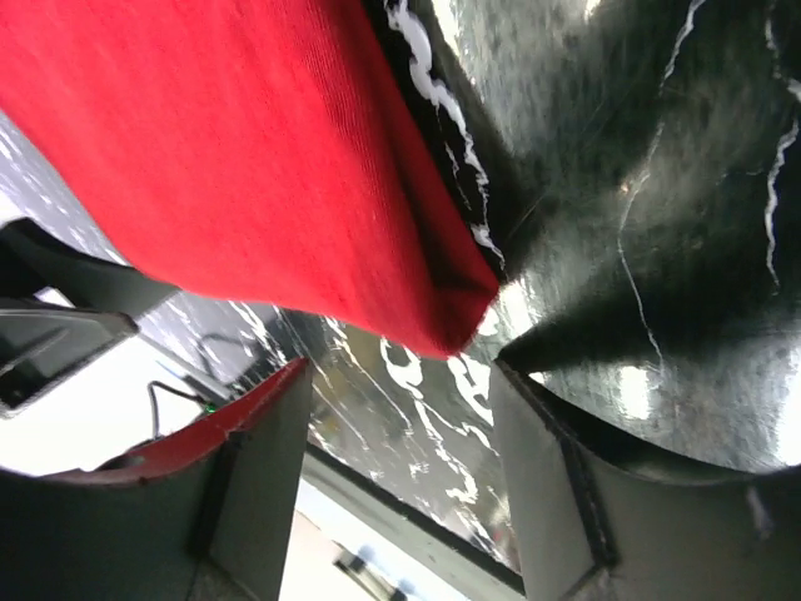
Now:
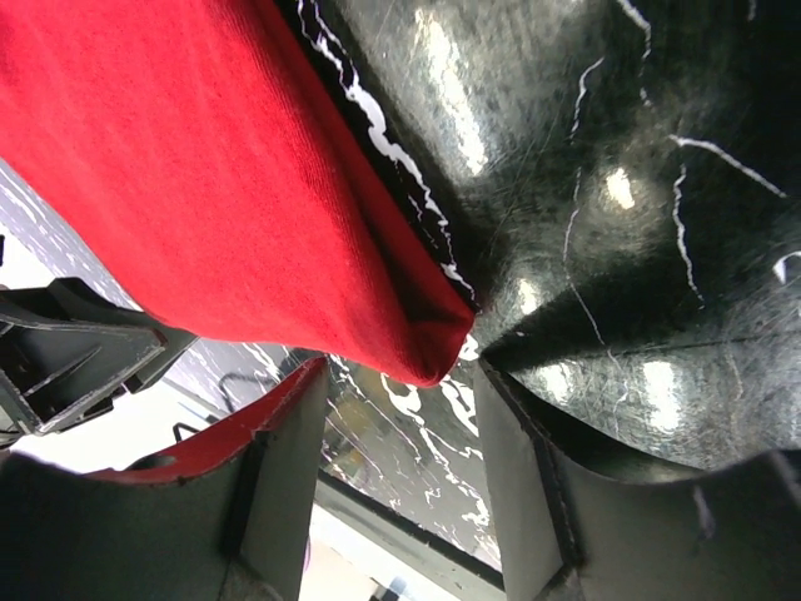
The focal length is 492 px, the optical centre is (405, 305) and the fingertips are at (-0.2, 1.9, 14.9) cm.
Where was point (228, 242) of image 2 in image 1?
[230, 188]
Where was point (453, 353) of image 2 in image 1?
[472, 326]
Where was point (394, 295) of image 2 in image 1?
[419, 258]
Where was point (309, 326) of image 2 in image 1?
[313, 287]
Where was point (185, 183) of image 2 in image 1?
[187, 118]
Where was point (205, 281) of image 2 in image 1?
[199, 232]
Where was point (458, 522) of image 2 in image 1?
[442, 498]
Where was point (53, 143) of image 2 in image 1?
[35, 66]
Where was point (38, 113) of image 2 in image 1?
[19, 29]
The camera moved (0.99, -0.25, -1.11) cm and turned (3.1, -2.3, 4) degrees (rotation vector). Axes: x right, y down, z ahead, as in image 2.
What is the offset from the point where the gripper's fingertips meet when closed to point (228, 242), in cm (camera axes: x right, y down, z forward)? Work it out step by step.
Match in image 1: (230, 188)
Lens distortion: small
Without the rotation = (230, 188) rotated by (-3.1, 2.3, -4) degrees = (247, 229)
Parallax in x = 247 - 228 = 19 px
Pixels from centre = 247 - 405 = -158 px
Depth = (focal length · move right - pixels from centre · move ahead) / parallax = (492 · 0.99 - (-158) · (-1.11)) / 19 = (487.08 - 175.38) / 19 = 311.7 / 19 = 16.4 cm
Right of the camera = (x - centre x) · depth / focal length = (228 - 405) · 16.4 / 492 = -5.9 cm
Down from the camera = (y - centre y) · depth / focal length = (242 - 305) · 16.4 / 492 = -2.1 cm
From the fingertips = (right, down, depth) - fingertips = (-5.9, -2.1, 16.4) - (-0.2, 1.9, 14.9) = (-5.7, -4.0, 1.5) cm
Between the fingers? no
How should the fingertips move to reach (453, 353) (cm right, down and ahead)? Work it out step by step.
Match in image 1: (472, 326)
Lens distortion: small
Without the rotation = (472, 326) rotated by (-3.1, 2.3, -4) degrees = (495, 347)
Parallax in x = 495 - 453 = 42 px
Pixels from centre = 495 - 405 = 90 px
Depth = (focal length · move right - pixels from centre · move ahead) / parallax = (492 · 0.99 - 90 · (-1.11)) / 42 = (487.08 - (-99.9)) / 42 = 586.98 / 42 = 14.0 cm
Right of the camera = (x - centre x) · depth / focal length = (453 - 405) · 14.0 / 492 = 1.4 cm
Down from the camera = (y - centre y) · depth / focal length = (353 - 305) · 14.0 / 492 = 1.4 cm
From the fingertips = (right, down, depth) - fingertips = (1.4, 1.4, 14.0) - (-0.2, 1.9, 14.9) = (1.6, -0.5, -0.9) cm
Between the fingers? maybe
